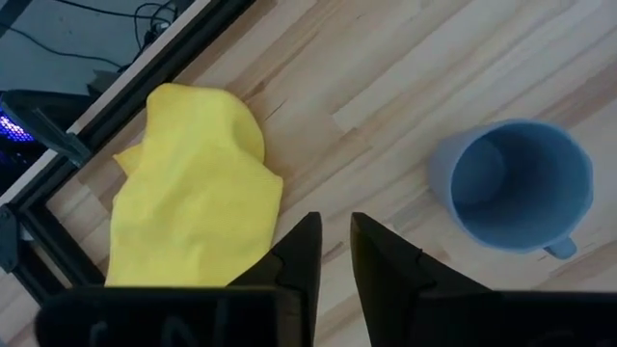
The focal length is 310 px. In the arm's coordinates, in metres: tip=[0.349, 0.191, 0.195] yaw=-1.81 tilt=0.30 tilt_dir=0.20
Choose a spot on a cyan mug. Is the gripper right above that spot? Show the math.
Cyan mug: at (511, 173)
Going straight down, the gripper lands at: (348, 179)
Gap right in the picture ≈ 0.146 m
Gap up in the picture ≈ 0.010 m
Picture right, in the arm's axes = (cos(yaw), sin(yaw)) = (cos(-1.81), sin(-1.81)) = (-0.237, -0.972)
Picture up, in the arm's axes = (-sin(yaw), cos(yaw)) = (0.972, -0.237)
Move = gap right * picture right + gap up * picture up = 0.146 * (-0.237, -0.972) + 0.010 * (0.972, -0.237) = (-0.025, -0.144) m
New position = tip + move = (0.349, 0.191) + (-0.025, -0.144) = (0.324, 0.047) m
Distance to move = sqrt((-0.025)^2 + (-0.144)^2) = 0.146 m
Lined up (within 0.02 m)? 0.146 >= 0.02, so no
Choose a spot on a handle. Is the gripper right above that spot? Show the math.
Handle: at (562, 250)
Going straight down, the gripper lands at: (348, 179)
Gap right in the picture ≈ 0.152 m
Gap up in the picture ≈ -0.041 m
Picture right, in the arm's axes = (cos(yaw), sin(yaw)) = (cos(-1.81), sin(-1.81)) = (-0.237, -0.972)
Picture up, in the arm's axes = (-sin(yaw), cos(yaw)) = (0.972, -0.237)
Move = gap right * picture right + gap up * picture up = 0.152 * (-0.237, -0.972) + (-0.041) * (0.972, -0.237) = (-0.076, -0.138) m
New position = tip + move = (0.349, 0.191) + (-0.076, -0.138) = (0.273, 0.053) m
Distance to move = sqrt((-0.076)^2 + (-0.138)^2) = 0.158 m
Lined up (within 0.02 m)? 0.158 >= 0.02, so no
